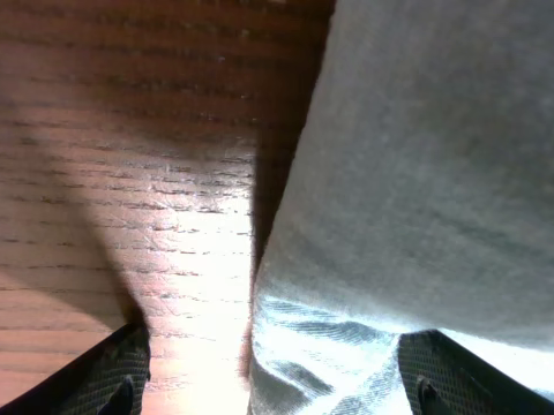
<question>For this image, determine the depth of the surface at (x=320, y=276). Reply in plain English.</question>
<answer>The surface at (x=320, y=276) lies at roughly 7.8 cm from the camera.</answer>
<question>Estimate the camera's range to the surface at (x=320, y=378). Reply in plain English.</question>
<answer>The depth of the surface at (x=320, y=378) is 10.1 cm.</answer>
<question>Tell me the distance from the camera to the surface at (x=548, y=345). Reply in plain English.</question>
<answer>The camera depth at the surface at (x=548, y=345) is 9.2 cm.</answer>
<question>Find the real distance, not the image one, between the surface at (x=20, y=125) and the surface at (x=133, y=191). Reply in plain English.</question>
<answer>The Euclidean distance from the surface at (x=20, y=125) to the surface at (x=133, y=191) measures 2.1 cm.</answer>
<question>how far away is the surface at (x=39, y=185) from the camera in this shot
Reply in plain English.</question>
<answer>From the viewpoint of this photo, the surface at (x=39, y=185) is 6.6 cm away.</answer>
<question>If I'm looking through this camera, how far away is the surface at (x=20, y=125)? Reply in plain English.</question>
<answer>Measured from the camera, the surface at (x=20, y=125) is 6.0 cm away.</answer>
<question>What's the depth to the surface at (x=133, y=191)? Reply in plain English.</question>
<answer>Measured from the camera, the surface at (x=133, y=191) is 7.0 cm away.</answer>
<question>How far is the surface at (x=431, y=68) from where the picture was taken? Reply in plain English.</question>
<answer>By my estimate, the surface at (x=431, y=68) is 5.4 cm from the camera.</answer>
